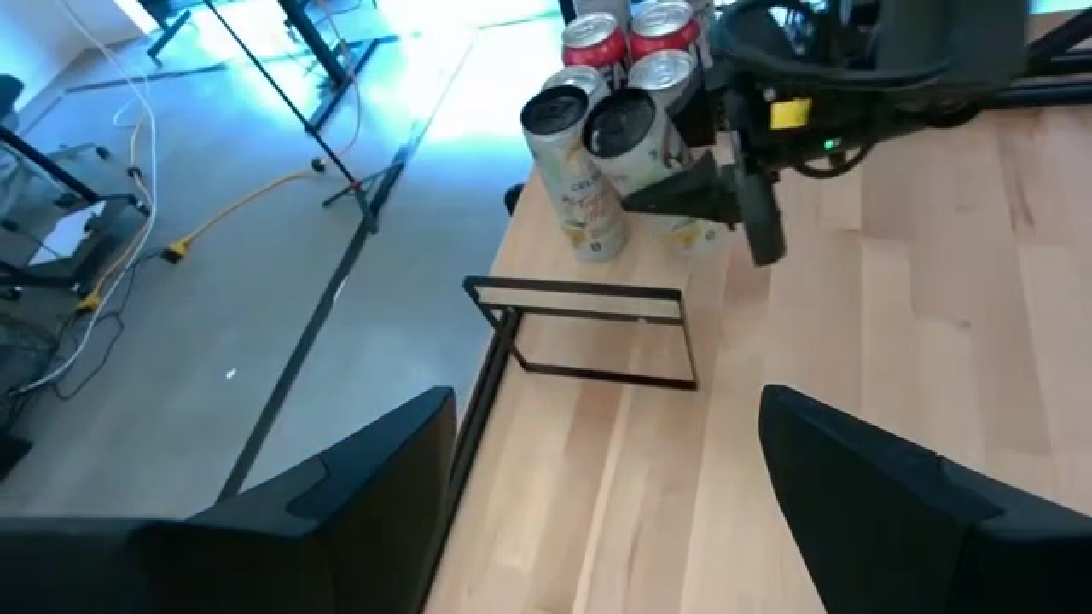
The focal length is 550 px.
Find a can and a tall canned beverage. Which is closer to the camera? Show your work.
Can: pixel (592, 36), depth ≈ 51.7 cm
Tall canned beverage: pixel (555, 111), depth ≈ 42.3 cm
Depths: 42.3 < 51.7
Closer to the camera: tall canned beverage
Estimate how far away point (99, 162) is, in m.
3.29
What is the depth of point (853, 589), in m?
0.08
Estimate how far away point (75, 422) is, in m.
2.13
